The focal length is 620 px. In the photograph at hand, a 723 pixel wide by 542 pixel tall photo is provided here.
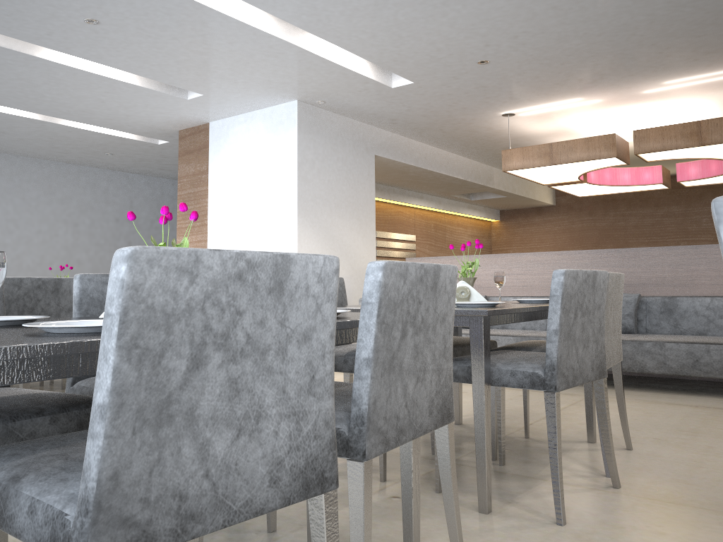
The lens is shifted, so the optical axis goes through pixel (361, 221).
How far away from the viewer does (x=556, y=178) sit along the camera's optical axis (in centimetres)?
695

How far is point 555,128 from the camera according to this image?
23.3 ft

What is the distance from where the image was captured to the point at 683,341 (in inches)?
160

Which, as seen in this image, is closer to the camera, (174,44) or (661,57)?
(174,44)

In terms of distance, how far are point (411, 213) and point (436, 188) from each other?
76cm

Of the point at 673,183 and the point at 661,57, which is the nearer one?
the point at 661,57

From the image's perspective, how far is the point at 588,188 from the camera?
773 cm

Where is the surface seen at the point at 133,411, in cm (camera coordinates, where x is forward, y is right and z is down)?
(76, -28, 23)

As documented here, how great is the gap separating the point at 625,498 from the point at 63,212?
8367 millimetres

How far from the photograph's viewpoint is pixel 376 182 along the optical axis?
8722 millimetres

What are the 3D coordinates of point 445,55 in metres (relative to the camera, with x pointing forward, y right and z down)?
(4.85, 0.65, -1.29)

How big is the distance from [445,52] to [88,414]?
13.1ft

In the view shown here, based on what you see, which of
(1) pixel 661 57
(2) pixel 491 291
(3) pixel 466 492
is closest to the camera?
(3) pixel 466 492

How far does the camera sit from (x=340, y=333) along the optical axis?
1452 millimetres

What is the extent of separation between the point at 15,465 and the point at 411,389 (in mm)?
742

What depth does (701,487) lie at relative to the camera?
219cm

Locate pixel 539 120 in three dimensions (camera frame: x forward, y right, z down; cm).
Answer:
(677, 193, -110)

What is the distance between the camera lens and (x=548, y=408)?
1.93m

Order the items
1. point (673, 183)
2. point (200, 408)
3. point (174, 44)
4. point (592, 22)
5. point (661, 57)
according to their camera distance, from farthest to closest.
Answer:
point (673, 183) → point (661, 57) → point (174, 44) → point (592, 22) → point (200, 408)

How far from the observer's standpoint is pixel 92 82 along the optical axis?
5.39 metres

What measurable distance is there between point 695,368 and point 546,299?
191 cm

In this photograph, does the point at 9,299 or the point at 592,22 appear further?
the point at 592,22

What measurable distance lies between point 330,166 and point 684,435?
4117 millimetres
